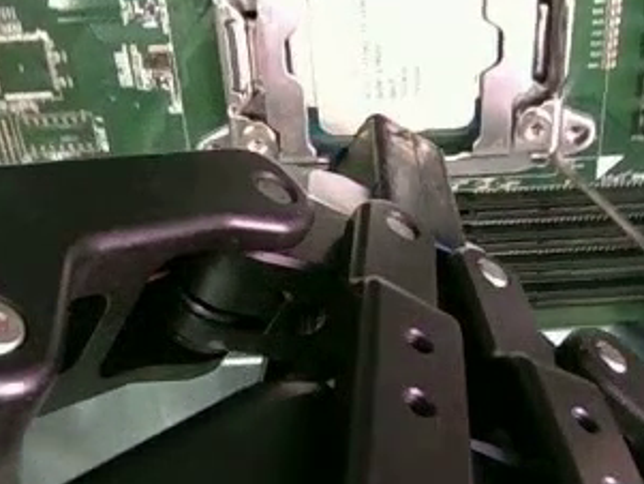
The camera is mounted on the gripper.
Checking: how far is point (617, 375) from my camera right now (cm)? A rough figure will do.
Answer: 12 centimetres
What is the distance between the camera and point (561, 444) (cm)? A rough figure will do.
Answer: 9 centimetres
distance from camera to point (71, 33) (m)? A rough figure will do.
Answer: 0.21 metres
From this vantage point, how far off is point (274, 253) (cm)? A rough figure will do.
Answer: 11 centimetres
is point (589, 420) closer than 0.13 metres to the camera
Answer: yes
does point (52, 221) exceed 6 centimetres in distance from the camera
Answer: yes
